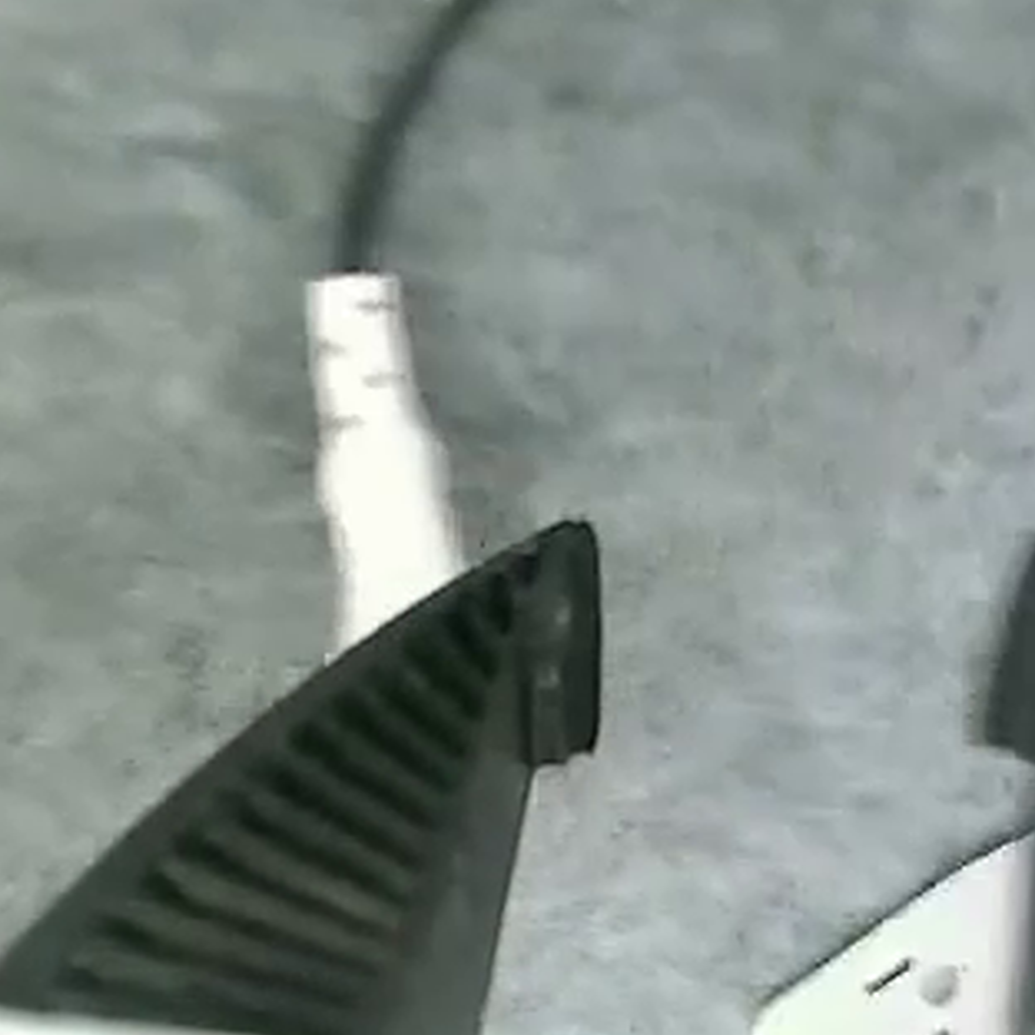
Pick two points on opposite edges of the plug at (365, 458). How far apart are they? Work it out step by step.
Actual size ≈ 1.3 cm
Edge pixels: (317, 464), (443, 449)
Size in the image = √((443 - 317)² + (464 - 449)²) = 127 px
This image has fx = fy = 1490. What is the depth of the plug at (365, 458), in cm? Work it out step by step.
Depth = focal length · actual size / size in the image = 1490 · 1.3 / 127 = 15.3 cm
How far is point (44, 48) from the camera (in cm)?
14.3
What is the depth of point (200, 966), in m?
0.080
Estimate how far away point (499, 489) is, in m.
0.166
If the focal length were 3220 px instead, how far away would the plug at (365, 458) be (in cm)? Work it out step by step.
Depth = focal length · actual size / size in the image = 3220 · 1.3 / 127 = 33.0 cm
